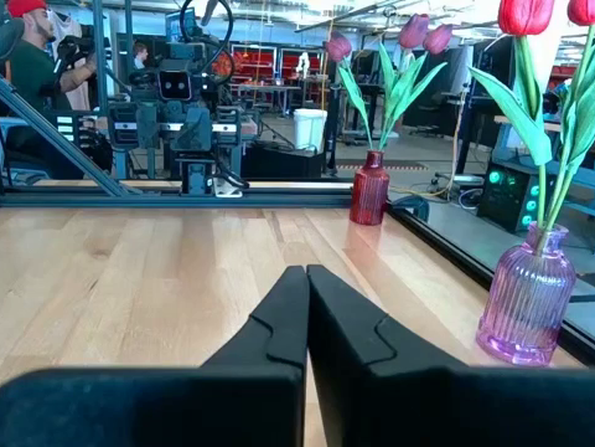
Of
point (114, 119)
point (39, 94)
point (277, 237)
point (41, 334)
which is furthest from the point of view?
point (39, 94)

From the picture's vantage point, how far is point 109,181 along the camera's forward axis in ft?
2.313

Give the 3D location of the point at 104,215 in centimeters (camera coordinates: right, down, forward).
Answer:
(-33.6, -1.4, 67.3)

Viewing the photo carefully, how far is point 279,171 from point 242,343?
9.157 ft

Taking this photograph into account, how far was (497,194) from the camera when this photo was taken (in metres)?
3.545

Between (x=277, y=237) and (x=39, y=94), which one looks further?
(x=39, y=94)

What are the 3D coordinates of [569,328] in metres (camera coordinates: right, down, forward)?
(0.272, 0.105, 0.431)

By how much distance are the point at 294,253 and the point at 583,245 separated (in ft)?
10.968

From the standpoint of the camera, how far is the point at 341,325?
0.072 metres

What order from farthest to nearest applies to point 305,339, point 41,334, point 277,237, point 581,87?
point 277,237 → point 41,334 → point 581,87 → point 305,339

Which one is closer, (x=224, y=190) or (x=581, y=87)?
(x=581, y=87)

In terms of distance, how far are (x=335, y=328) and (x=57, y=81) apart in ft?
7.757

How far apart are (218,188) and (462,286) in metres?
0.455

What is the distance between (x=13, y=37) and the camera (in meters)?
0.290

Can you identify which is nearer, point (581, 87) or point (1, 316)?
point (581, 87)

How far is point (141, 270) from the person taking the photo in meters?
0.499

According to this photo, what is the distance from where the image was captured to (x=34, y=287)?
0.436 metres

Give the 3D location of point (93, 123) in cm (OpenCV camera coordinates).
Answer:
(-103.8, -50.8, 195.6)

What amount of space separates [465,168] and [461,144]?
399 mm

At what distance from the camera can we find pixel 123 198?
716 mm

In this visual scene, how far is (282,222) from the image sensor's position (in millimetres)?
707

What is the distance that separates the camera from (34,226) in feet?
1.968

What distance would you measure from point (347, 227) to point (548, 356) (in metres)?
0.368
